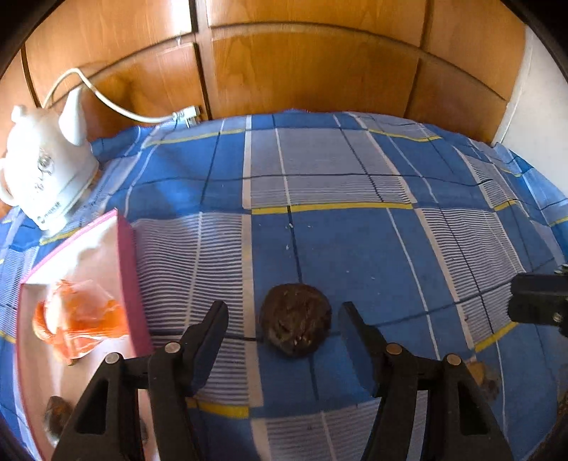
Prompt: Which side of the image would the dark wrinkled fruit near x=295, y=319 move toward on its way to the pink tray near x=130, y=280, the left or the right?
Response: left

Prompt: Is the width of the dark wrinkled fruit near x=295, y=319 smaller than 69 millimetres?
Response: Yes

